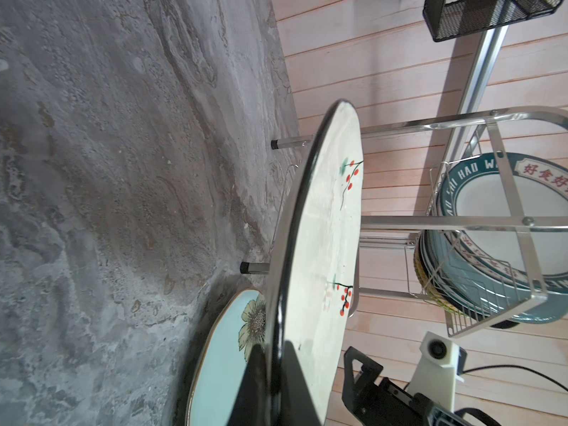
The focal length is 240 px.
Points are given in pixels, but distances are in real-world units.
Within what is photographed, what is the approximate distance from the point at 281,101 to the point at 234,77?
19.1cm

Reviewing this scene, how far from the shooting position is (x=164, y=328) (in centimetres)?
19.7

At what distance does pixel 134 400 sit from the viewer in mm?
168

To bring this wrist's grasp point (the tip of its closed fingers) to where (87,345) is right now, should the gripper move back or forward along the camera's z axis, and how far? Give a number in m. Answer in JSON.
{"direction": "forward", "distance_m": 0.045}

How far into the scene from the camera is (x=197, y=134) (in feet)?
0.794

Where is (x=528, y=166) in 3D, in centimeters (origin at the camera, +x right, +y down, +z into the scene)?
(35.4, -6.3, 36.7)

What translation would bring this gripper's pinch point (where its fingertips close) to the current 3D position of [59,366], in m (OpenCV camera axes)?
(-0.121, 0.028, 0.031)

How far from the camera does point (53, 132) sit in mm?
126

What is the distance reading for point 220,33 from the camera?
0.932ft

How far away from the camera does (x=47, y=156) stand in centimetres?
12.3

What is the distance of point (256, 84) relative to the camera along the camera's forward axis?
14.84 inches

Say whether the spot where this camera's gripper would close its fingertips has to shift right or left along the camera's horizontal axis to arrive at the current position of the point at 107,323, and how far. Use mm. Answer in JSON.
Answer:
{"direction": "left", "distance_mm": 112}

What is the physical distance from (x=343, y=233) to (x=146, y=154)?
0.555 feet

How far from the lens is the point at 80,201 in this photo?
0.452 feet

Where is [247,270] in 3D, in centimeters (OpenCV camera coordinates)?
(-5.1, 7.4, 32.4)

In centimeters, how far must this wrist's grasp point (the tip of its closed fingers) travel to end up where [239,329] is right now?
23.5

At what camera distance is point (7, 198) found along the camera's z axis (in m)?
0.107

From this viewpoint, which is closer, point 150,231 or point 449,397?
point 150,231

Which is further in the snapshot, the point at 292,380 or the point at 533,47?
the point at 533,47

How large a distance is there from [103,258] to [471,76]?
64.2cm

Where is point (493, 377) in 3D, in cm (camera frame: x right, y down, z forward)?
(59.6, 43.9, 69.9)

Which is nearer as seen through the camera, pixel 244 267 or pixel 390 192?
pixel 244 267

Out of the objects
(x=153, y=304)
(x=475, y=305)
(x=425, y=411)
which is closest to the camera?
(x=153, y=304)

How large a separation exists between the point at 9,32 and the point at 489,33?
2.011 feet

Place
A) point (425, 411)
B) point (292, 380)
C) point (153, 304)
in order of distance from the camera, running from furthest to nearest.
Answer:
point (425, 411) > point (153, 304) > point (292, 380)

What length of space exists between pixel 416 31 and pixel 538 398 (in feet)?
2.978

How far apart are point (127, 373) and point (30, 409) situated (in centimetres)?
5.5
